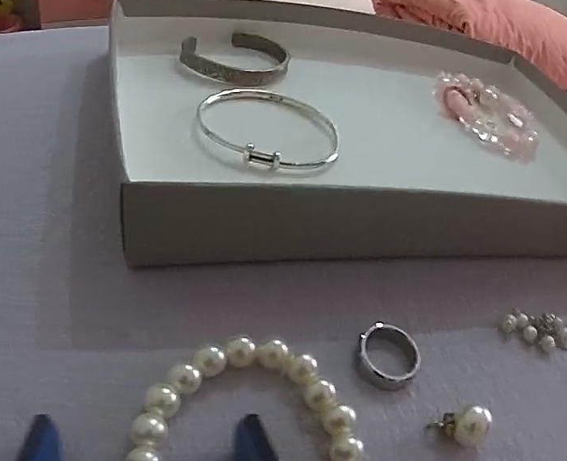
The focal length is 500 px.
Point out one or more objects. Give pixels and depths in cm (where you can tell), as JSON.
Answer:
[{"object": "grey tray", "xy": [391, 234], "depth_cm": 17.7}, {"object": "silver ring", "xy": [389, 354]}, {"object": "pearl earring", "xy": [469, 424], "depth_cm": 13.4}, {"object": "white pearl bracelet", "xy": [239, 352]}, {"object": "silver bangle", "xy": [267, 134]}, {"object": "silver cuff", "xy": [235, 58], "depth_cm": 30.0}]

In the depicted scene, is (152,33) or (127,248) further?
(152,33)

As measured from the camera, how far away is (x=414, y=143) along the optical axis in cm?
26.5

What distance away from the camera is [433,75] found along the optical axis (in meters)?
0.357

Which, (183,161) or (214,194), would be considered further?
(183,161)

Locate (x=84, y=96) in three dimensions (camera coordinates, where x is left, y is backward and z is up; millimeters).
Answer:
(101, -243, 74)

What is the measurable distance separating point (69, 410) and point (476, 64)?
391mm

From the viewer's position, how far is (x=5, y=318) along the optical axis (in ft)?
0.440

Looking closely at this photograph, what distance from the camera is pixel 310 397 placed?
0.134 m

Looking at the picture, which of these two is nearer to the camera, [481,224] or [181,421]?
[181,421]

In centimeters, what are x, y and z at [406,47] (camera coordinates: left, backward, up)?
(-10.0, -35.5, 13.9)

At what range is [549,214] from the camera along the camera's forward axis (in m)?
0.192

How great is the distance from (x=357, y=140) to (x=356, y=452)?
0.550 feet

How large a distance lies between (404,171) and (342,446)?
0.152m

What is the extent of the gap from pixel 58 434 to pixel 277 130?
176 mm

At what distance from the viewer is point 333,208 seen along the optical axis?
0.529 ft

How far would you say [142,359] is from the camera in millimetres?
135

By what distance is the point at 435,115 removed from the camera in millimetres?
301
